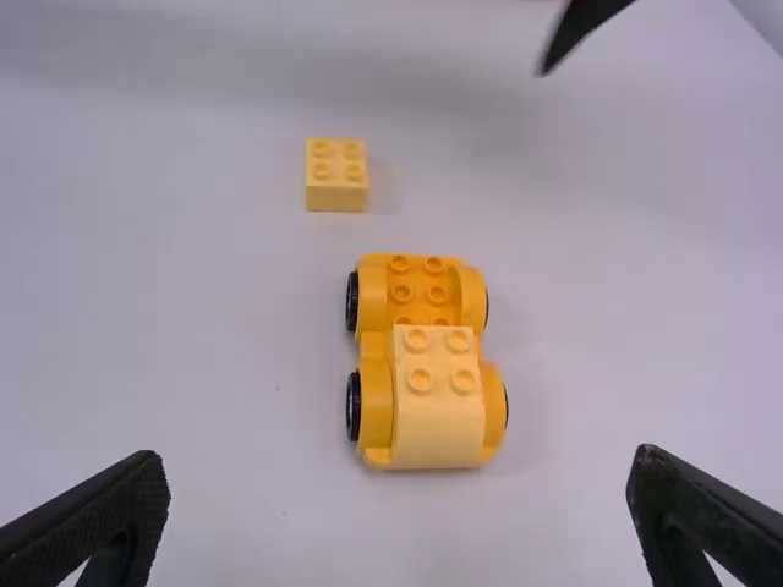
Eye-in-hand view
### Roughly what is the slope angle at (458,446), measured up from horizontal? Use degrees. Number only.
57

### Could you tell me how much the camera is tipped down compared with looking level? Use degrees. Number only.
56

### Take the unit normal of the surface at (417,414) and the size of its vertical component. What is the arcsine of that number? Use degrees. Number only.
62

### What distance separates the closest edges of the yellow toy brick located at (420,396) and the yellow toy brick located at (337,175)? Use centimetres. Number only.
8

